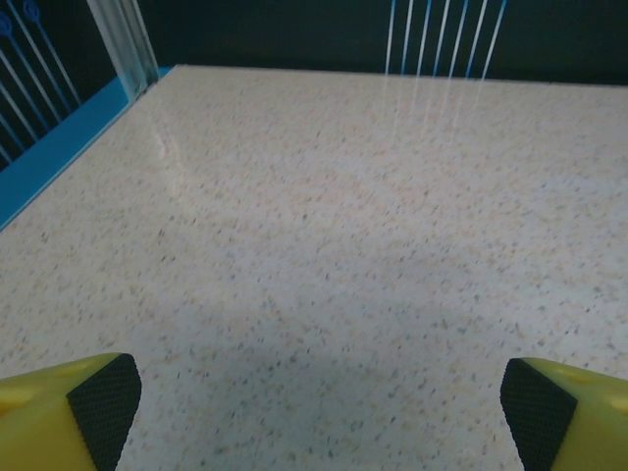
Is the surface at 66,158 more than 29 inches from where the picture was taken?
nope
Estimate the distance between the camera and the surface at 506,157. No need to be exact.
approx. 13 inches
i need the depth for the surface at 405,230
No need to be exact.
approx. 11 inches
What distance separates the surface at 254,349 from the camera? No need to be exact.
approx. 8 inches
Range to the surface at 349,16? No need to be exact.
approx. 17 inches
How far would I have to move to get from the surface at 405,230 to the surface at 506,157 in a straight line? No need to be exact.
approx. 5 inches
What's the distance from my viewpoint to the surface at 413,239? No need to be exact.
approx. 10 inches
